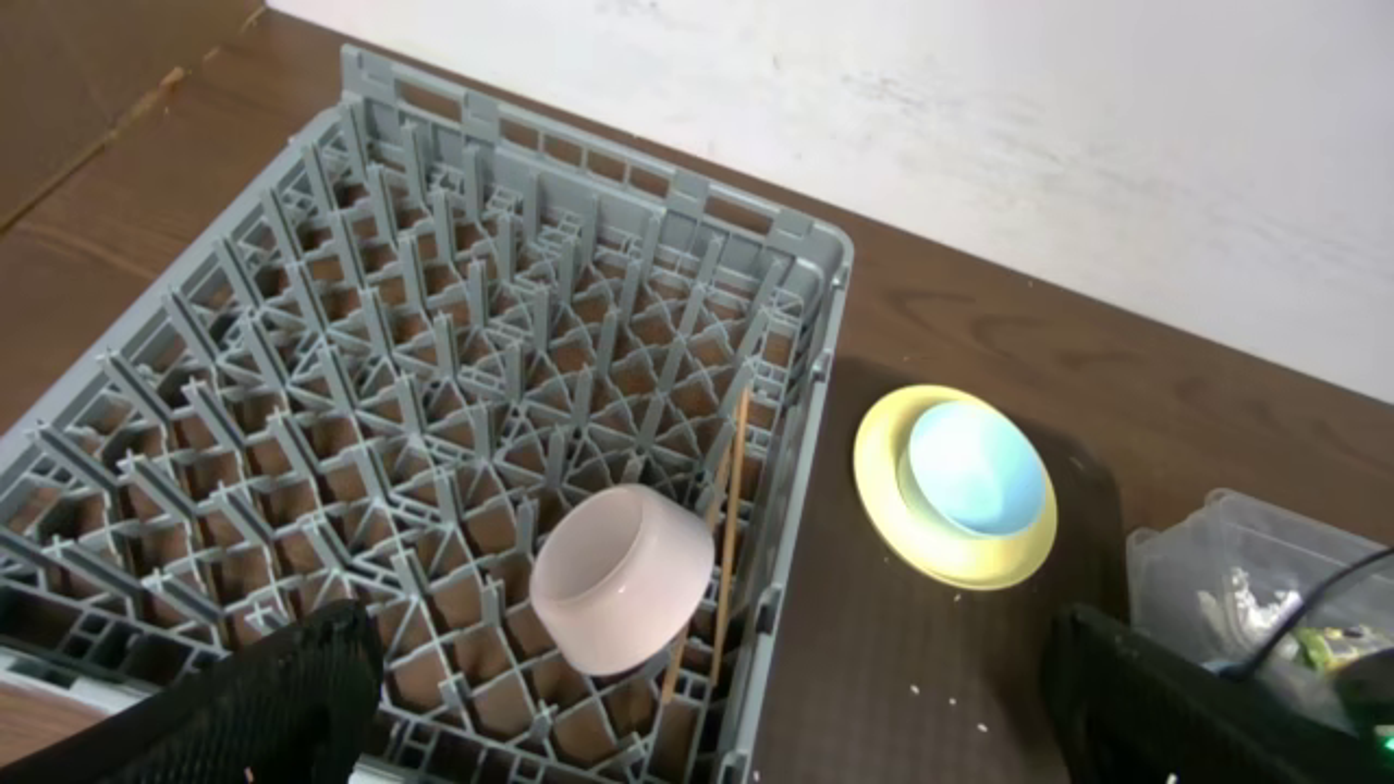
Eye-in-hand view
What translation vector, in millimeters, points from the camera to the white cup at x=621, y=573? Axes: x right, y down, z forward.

(-44, 101, 394)

